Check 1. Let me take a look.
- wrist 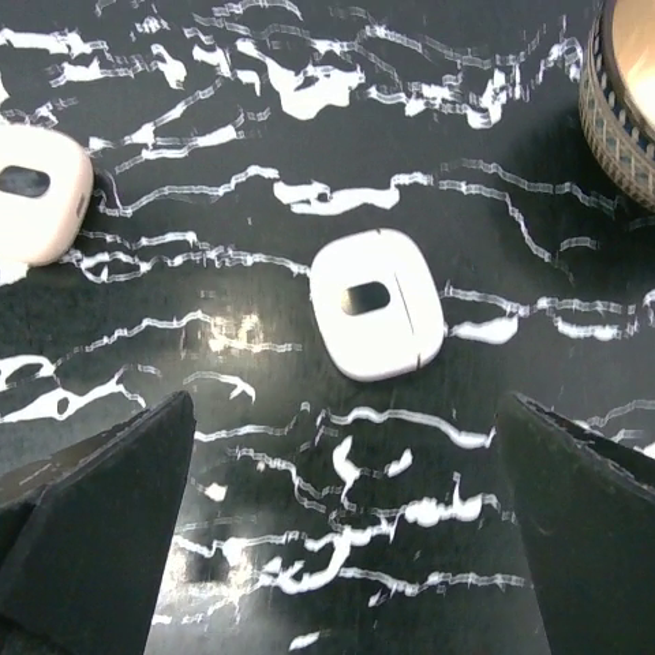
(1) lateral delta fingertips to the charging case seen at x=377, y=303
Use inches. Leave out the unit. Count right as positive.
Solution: 0.5
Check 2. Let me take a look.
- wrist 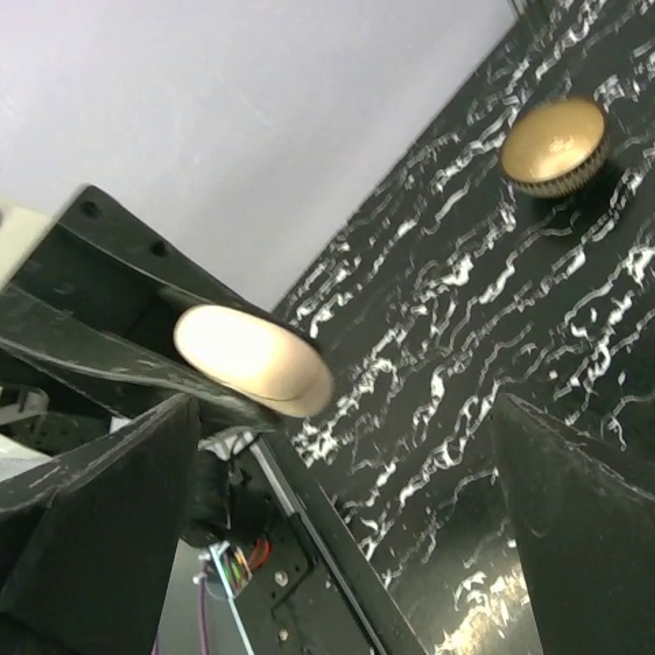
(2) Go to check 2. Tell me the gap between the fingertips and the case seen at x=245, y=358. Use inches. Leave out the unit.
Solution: 1.4
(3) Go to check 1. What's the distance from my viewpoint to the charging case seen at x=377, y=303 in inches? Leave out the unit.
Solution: 7.5
